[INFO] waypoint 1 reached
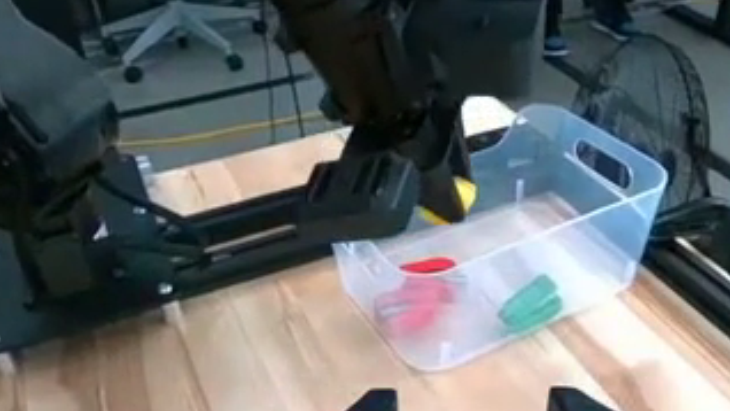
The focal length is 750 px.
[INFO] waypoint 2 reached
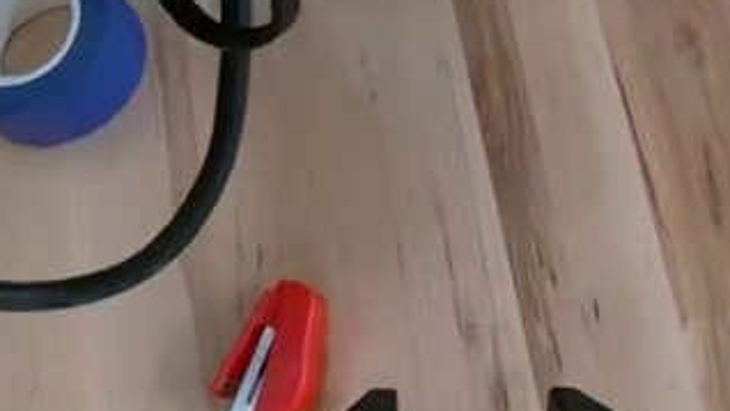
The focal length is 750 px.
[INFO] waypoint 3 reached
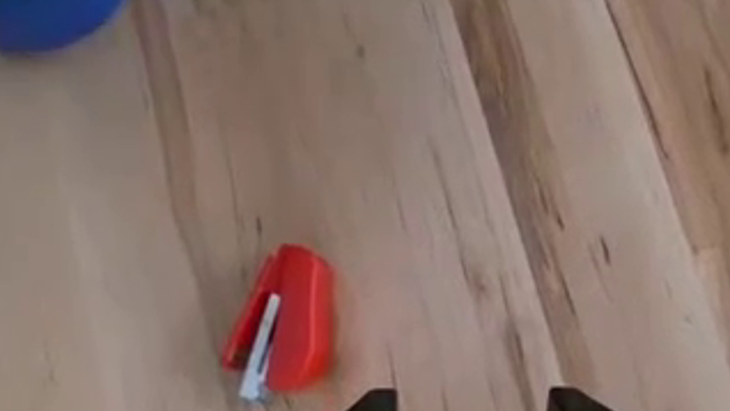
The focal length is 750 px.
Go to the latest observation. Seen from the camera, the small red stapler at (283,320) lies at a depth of 203 mm.
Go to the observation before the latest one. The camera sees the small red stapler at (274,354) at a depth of 204 mm.
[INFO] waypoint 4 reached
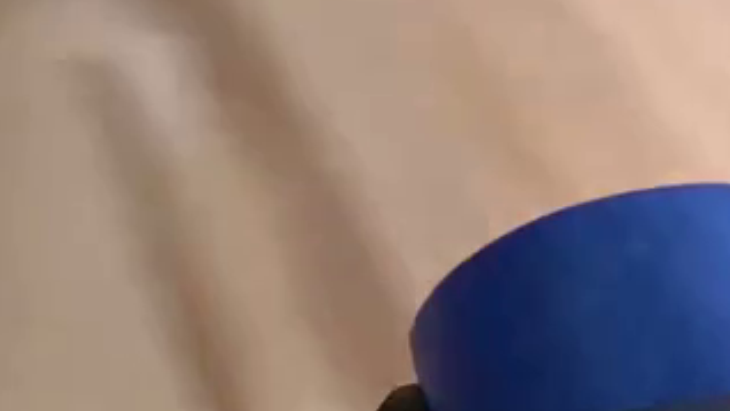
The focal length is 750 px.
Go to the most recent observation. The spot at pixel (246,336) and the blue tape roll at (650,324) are 232 mm apart.
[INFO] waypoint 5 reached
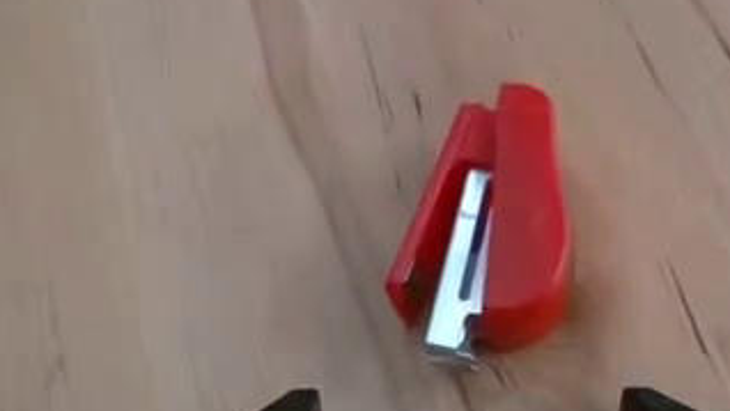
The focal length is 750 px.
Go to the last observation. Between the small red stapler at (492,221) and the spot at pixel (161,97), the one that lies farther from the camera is the spot at pixel (161,97).
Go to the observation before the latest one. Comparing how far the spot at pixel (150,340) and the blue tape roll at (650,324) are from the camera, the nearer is the blue tape roll at (650,324).
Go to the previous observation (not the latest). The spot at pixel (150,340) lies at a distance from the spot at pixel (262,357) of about 46 mm.
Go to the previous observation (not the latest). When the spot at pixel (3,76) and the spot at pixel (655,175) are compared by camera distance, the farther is the spot at pixel (3,76).
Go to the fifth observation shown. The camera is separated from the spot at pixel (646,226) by 123 mm.
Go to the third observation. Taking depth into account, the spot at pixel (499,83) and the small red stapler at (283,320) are 95 mm apart.
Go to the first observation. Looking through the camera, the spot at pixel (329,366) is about 454 mm away.
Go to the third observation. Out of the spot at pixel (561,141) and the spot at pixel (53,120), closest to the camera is the spot at pixel (561,141).
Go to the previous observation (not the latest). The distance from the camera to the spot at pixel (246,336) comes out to 290 mm.
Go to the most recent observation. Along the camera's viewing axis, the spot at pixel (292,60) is 154 mm out.
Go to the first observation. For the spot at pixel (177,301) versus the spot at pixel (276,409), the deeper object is the spot at pixel (177,301).
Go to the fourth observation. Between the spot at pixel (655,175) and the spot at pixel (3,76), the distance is 298 mm.
